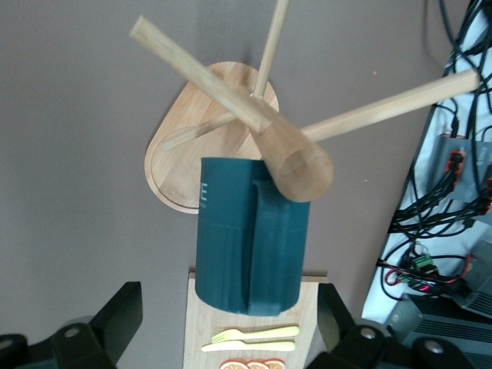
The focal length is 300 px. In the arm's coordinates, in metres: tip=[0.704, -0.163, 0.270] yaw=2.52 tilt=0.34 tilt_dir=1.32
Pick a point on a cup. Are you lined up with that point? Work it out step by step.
Cup: pixel (250, 239)
Going straight down, the gripper lands at: (228, 282)
Offset right in the image ≈ 0.014 m
Offset up in the image ≈ 0.027 m
Image right, in the arm's axes = (cos(yaw), sin(yaw)) = (cos(2.52), sin(2.52)) = (-0.813, 0.582)
Image up, in the arm's axes = (-sin(yaw), cos(yaw)) = (-0.582, -0.813)
Move = offset right · image right + offset up · image up = 0.014 · (-0.813, 0.582) + 0.027 · (-0.582, -0.813) = (-0.027, -0.014) m
New position = tip + move = (0.704, -0.163) + (-0.027, -0.014) = (0.677, -0.177) m
Length of the move = √((-0.027)² + (-0.014)²) = 0.030 m
Lined up (within 0.02 m)? 0.030 ≥ 0.02, so no
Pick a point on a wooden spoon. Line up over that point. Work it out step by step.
Wooden spoon: pixel (296, 158)
Going straight down, the gripper lands at: (228, 282)
Offset right in the image ≈ 0.029 m
Offset up in the image ≈ 0.085 m
Image right, in the arm's axes = (cos(yaw), sin(yaw)) = (cos(2.52), sin(2.52)) = (-0.813, 0.582)
Image up, in the arm's axes = (-sin(yaw), cos(yaw)) = (-0.582, -0.813)
Move = offset right · image right + offset up · image up = 0.029 · (-0.813, 0.582) + 0.085 · (-0.582, -0.813) = (-0.073, -0.052) m
New position = tip + move = (0.704, -0.163) + (-0.073, -0.052) = (0.631, -0.215) m
Length of the move = √((-0.073)² + (-0.052)²) = 0.090 m
Lined up already (within 0.02 m)? 0.090 ≥ 0.02, so no
